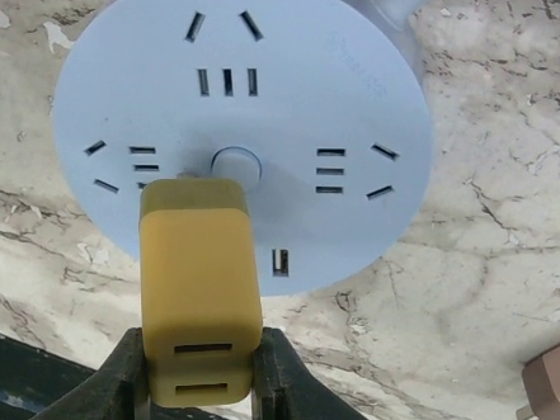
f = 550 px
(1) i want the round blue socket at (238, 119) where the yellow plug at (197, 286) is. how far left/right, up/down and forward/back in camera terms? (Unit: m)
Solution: Left: 0.009 m, down: 0.044 m, back: 0.026 m
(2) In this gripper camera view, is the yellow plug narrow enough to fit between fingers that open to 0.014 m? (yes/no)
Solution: No
